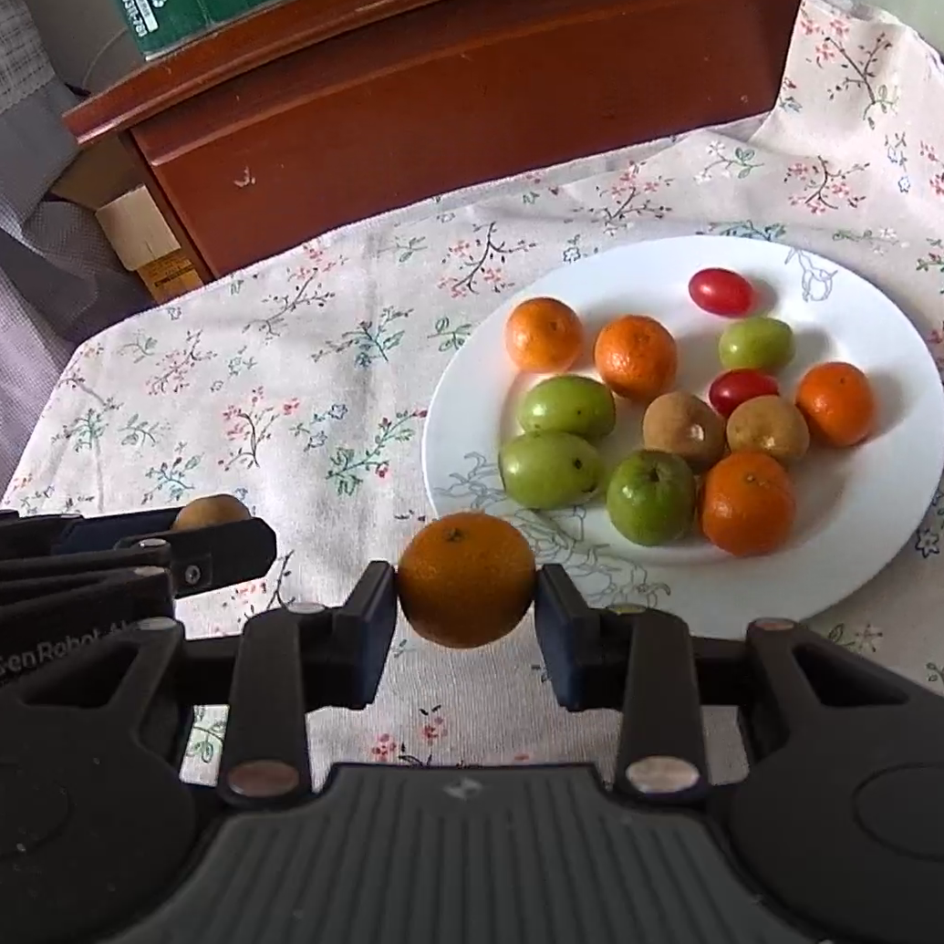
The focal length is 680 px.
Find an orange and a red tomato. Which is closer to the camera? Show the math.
Orange: at (468, 573), depth ≈ 13.4 cm
Red tomato: at (731, 388), depth ≈ 23.4 cm
Comparison: 13.4 < 23.4
Answer: orange
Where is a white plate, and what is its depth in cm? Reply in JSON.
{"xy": [863, 499], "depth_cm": 19.6}
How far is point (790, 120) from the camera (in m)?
0.351
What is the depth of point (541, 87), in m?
0.363
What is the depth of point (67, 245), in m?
0.543
